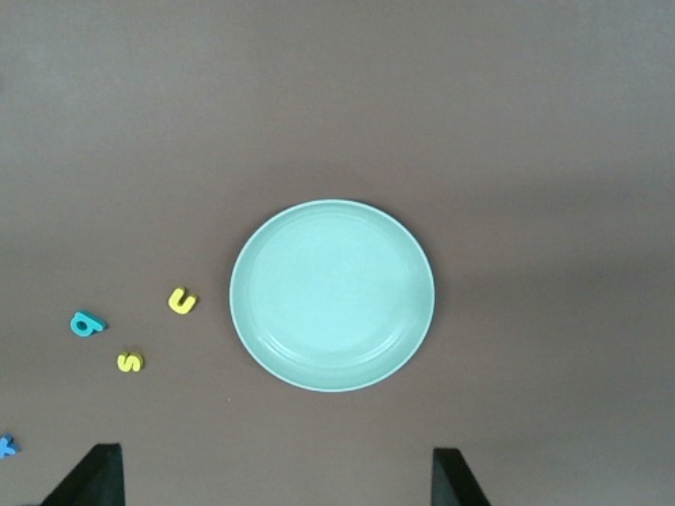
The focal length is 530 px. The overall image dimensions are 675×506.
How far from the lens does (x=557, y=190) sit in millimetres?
504

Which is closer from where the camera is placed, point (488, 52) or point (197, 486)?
point (488, 52)

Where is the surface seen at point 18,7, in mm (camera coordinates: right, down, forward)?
(-285, -219, 459)

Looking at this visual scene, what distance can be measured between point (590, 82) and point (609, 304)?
217 mm

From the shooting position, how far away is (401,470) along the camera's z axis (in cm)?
58.7

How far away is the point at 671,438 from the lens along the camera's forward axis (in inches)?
22.64

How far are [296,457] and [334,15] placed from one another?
0.457 meters

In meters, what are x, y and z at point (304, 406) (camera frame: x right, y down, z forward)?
(-0.036, 0.167, 0.566)

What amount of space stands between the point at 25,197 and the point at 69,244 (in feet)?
0.203

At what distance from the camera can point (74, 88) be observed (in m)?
0.478

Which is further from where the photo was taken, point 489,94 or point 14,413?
point 14,413

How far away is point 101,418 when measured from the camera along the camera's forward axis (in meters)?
0.571

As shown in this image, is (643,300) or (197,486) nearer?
(643,300)

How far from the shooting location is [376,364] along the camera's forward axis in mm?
539

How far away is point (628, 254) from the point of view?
0.521m

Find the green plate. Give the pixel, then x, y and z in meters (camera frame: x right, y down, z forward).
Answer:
(332,295), at (-0.006, 0.043, 0.530)

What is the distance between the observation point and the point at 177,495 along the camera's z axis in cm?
59.8

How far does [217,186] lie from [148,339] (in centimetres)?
18.2
